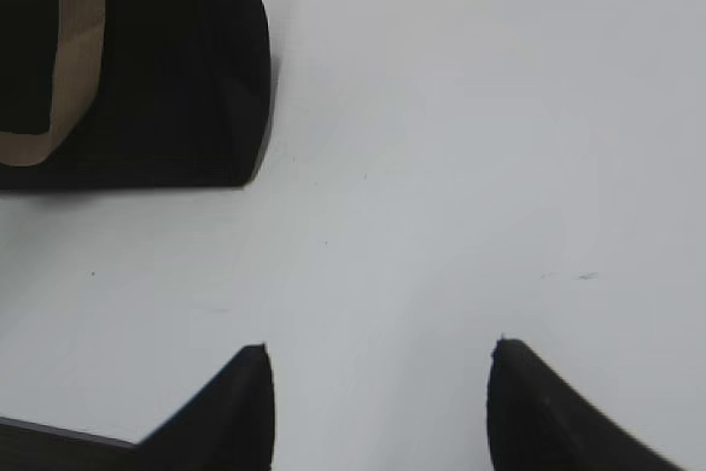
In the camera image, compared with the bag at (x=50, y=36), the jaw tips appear lower.
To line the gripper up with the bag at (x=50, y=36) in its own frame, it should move 0.192 m left and 0.052 m up.
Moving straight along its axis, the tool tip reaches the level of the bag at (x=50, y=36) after 0.284 m.
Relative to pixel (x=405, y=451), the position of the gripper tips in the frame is higher.
